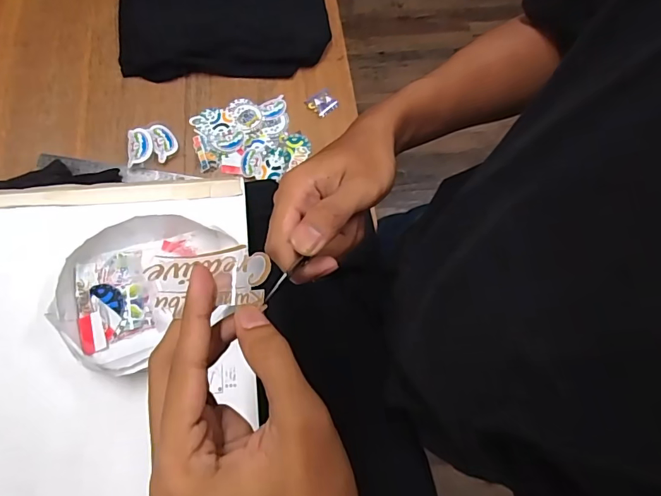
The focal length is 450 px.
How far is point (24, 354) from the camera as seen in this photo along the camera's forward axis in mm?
477

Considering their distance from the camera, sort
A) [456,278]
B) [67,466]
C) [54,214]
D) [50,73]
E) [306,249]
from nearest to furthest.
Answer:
[306,249]
[456,278]
[67,466]
[54,214]
[50,73]

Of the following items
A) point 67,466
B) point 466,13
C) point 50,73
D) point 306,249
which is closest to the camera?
point 306,249

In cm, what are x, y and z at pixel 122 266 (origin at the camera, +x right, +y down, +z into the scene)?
(-23.7, 2.0, 49.3)

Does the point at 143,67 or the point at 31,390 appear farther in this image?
the point at 143,67

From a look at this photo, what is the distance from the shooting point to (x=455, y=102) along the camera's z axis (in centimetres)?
37.5

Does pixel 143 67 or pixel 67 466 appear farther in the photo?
pixel 143 67

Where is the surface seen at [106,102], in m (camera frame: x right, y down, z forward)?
(-0.398, -0.259, 0.733)

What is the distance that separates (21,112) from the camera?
693 millimetres

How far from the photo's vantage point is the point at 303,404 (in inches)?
8.19

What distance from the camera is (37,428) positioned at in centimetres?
46.2

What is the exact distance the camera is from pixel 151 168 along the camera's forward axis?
699 millimetres

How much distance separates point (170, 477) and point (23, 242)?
443 millimetres

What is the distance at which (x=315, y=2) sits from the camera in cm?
79.8

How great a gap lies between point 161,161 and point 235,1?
1.024ft

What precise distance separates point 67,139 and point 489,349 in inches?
27.96

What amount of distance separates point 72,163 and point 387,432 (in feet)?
2.02

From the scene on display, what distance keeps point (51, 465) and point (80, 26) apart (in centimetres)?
71.0

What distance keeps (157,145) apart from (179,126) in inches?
2.42

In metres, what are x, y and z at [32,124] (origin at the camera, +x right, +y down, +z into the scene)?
(-0.510, -0.210, 0.696)

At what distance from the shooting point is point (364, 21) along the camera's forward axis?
1.77 metres

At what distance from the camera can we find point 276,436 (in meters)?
0.21

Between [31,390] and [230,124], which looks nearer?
[31,390]
